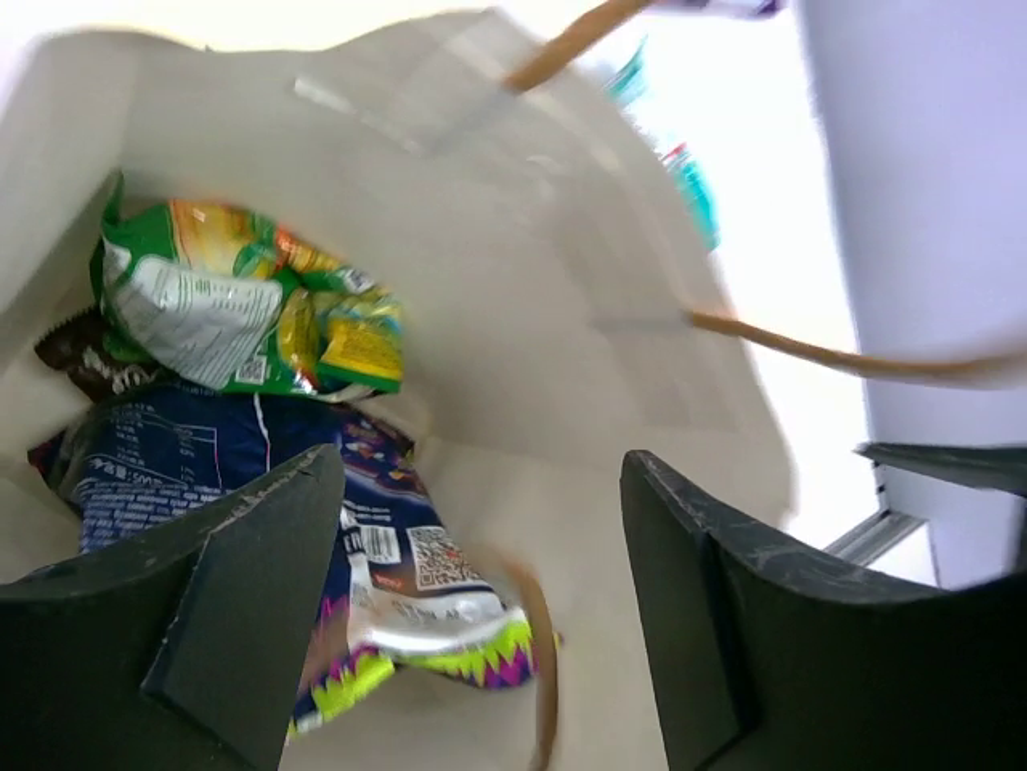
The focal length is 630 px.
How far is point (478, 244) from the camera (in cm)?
20.7
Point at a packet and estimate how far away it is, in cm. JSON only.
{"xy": [209, 288], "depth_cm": 23.5}
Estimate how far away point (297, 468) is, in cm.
12.5
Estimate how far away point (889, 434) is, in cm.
66.1
